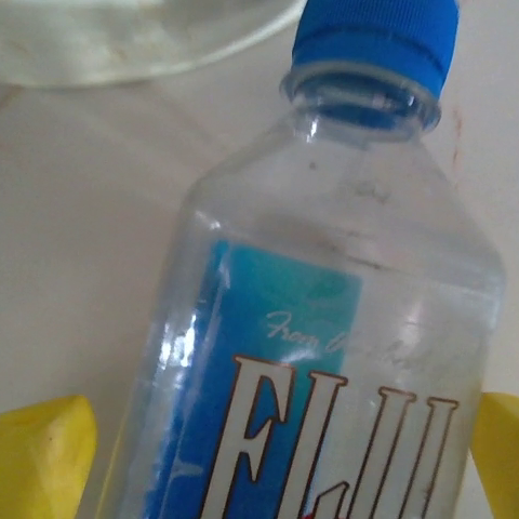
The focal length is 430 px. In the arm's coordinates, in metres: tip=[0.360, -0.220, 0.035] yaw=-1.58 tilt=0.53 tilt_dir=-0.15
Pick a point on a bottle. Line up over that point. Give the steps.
Bottle: pixel (328, 357)
Where the gripper would land: (281, 417)
Error right in the picture ≈ 0.006 m
Error up in the picture ≈ 0.016 m
Picture right, in the arm's axes = (cos(yaw), sin(yaw)) = (cos(-1.58), sin(-1.58)) = (-0.009, -1.000)
Picture up, in the arm's axes = (-sin(yaw), cos(yaw)) = (1.000, -0.009)
Move = error right * picture right + error up * picture up = 0.006 * (-0.009, -1.000) + 0.016 * (1.000, -0.009) = (0.016, -0.006) m
New position = tip + move = (0.360, -0.220) + (0.016, -0.006) = (0.376, -0.226) m
Distance to move = sqrt(0.016^2 + (-0.006)^2) = 0.017 m
Lined up already (within 0.02 m)? 0.017 < 0.02, so yes
